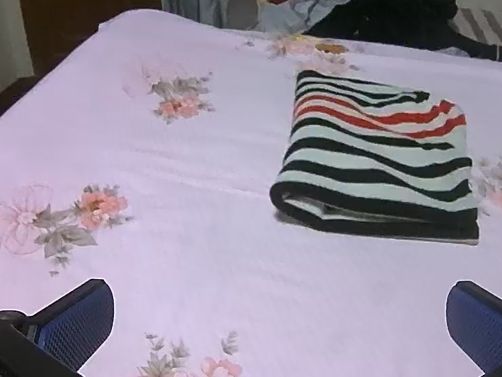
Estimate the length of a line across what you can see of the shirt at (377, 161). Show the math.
Actual size ≈ 20.9 cm
Edges: (287, 145), (471, 178)
Size in the image = √((471 - 287)² + (178 - 145)²) = 187 px
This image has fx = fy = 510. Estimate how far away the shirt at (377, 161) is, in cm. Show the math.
Distance = focal length × actual size / size in the image = 510 × 20.9 / 187 = 57.0 cm
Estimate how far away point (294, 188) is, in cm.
52.4
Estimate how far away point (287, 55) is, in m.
0.853
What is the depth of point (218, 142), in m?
0.636
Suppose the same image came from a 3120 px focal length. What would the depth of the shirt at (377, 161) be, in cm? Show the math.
Distance = focal length × actual size / size in the image = 3120 × 20.9 / 187 = 348.7 cm
